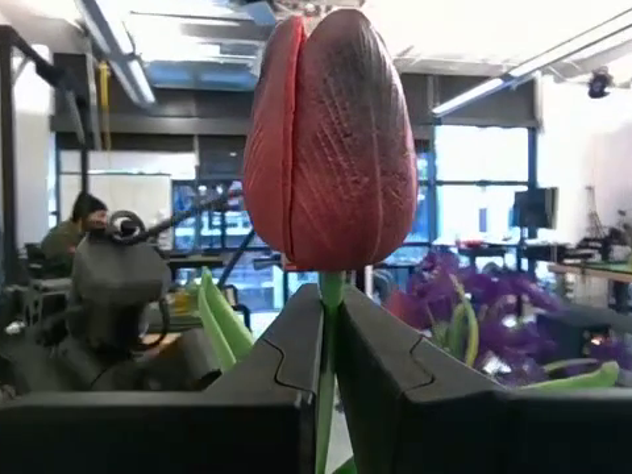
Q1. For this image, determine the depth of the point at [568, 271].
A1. Roughly 346 cm.

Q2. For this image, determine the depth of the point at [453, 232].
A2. Roughly 488 cm.

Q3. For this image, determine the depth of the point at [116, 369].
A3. Roughly 29 cm.

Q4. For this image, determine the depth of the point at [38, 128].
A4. Roughly 390 cm.

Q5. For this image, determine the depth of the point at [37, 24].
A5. Roughly 347 cm.

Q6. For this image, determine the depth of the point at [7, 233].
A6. Roughly 130 cm.

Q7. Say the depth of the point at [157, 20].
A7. Roughly 359 cm.

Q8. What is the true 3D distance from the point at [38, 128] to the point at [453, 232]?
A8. Roughly 440 cm.

